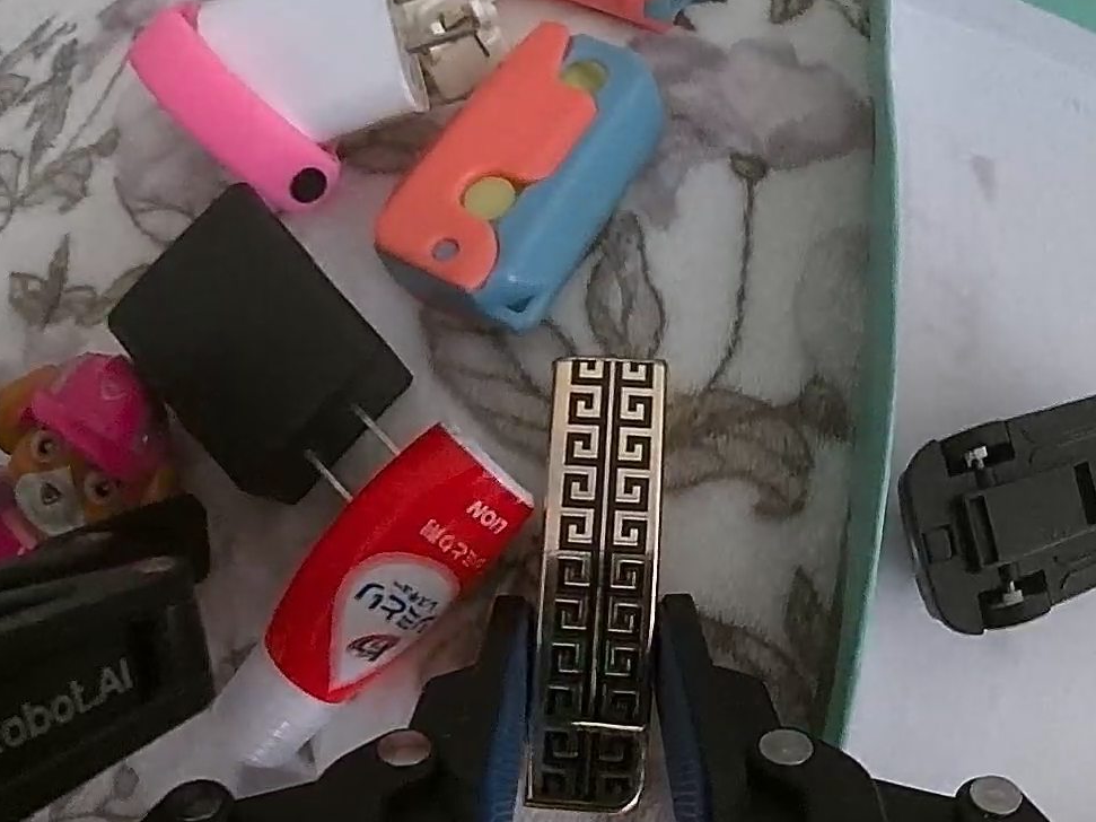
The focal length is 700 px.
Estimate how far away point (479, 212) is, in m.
0.129
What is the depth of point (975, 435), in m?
0.101
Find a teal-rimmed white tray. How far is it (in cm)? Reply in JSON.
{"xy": [884, 202], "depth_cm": 12.0}
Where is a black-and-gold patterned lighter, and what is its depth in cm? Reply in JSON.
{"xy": [599, 542], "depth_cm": 11.6}
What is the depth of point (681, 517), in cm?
13.0
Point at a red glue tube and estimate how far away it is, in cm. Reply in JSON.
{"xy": [392, 563], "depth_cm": 10.7}
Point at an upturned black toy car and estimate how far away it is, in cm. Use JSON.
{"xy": [1052, 503], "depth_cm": 9.7}
